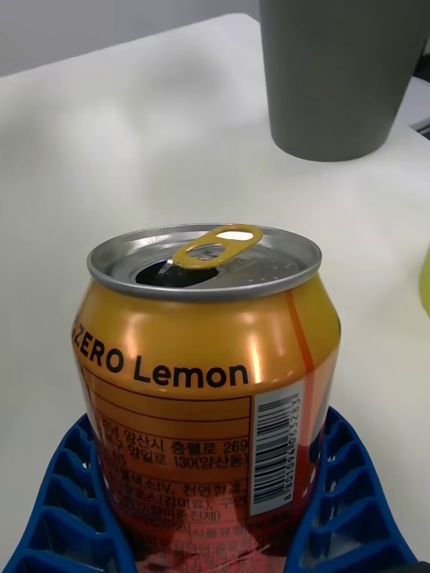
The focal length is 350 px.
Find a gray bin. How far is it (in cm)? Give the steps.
Pixel: (336, 76)
Opposite edges: (266, 81), (409, 81)
Apparent size = 409 - 266 = 143 px
True size ≈ 16.0 cm
Depth = focal length · true size / apparent size = 350 · 16.0 / 143 = 39.2 cm
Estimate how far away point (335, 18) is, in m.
0.317
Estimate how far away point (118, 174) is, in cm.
49.2
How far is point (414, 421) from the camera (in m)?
0.249
